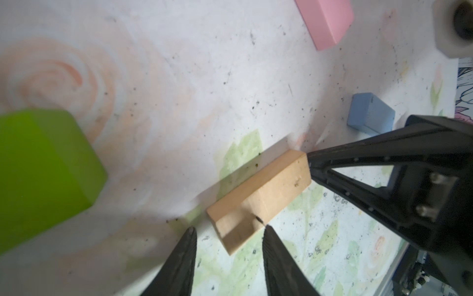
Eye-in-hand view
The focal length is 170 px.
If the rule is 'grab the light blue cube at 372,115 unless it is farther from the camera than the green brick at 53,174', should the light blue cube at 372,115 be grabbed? No.
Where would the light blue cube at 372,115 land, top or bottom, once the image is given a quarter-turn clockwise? Bottom.
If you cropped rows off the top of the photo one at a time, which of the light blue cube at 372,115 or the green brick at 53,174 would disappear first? The light blue cube.
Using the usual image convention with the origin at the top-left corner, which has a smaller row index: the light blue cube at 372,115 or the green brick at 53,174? The light blue cube.
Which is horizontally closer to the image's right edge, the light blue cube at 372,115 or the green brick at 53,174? The light blue cube.
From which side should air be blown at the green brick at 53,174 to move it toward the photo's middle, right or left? Left.
